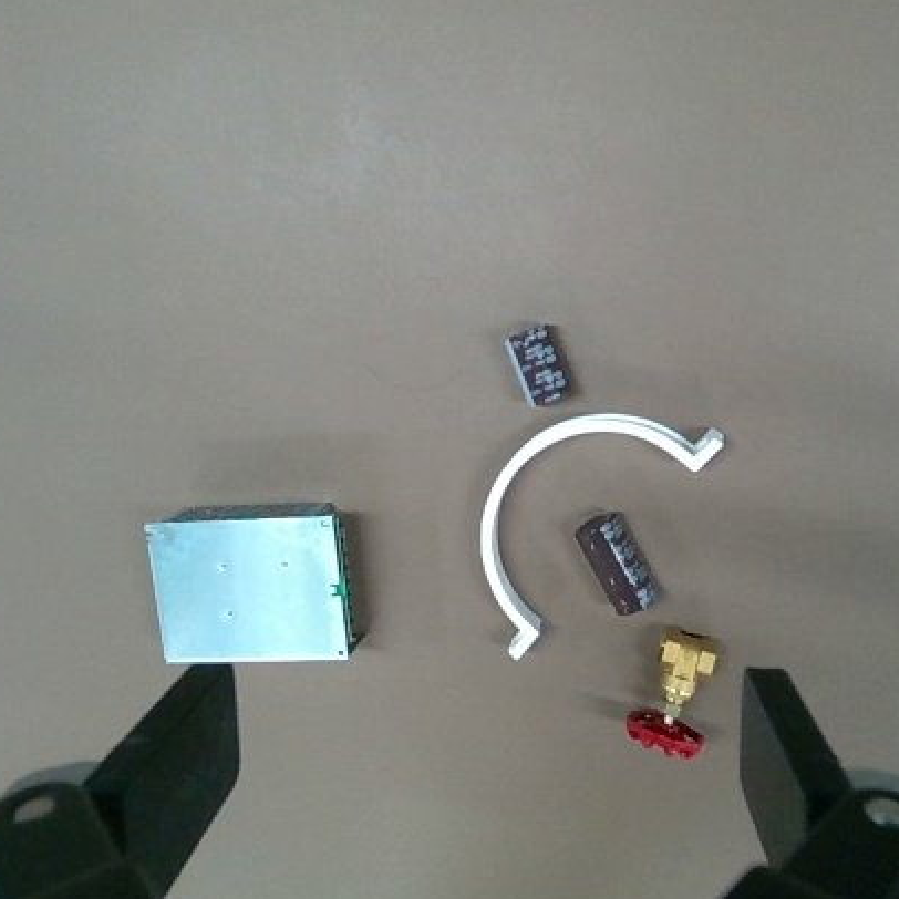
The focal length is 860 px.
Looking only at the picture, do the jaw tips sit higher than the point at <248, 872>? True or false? True.
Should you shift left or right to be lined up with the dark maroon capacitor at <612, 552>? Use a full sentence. For alignment with the dark maroon capacitor at <612, 552>, the direction of travel is right.
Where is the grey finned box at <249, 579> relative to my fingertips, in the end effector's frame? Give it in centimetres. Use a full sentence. The TCP reaches the grey finned box at <249, 579> after a tool-frame translation of 18.4 centimetres left, 9.7 centimetres down and 39.1 centimetres forward.
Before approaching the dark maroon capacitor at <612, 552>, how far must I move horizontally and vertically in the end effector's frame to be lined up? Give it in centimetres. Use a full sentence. The in-plane displacement from the gripper axis to the dark maroon capacitor at <612, 552> amounts to 5.4 centimetres right and 7.4 centimetres down.
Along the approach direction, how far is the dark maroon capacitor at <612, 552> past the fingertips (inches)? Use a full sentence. Along where the gripper points, the separation between its tips and the dark maroon capacitor at <612, 552> is 14.8 inches.
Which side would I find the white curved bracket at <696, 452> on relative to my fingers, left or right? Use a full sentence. Compared with the jaws, the white curved bracket at <696, 452> is off to the right.
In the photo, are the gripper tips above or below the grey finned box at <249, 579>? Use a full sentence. In the photo, the gripper tips are below the grey finned box at <249, 579>.
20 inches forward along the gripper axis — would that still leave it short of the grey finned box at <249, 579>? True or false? false
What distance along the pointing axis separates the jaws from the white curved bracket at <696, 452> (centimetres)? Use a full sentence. Looking down the gripper's axis, the fingertips are behind the white curved bracket at <696, 452> by 37.5 centimetres.
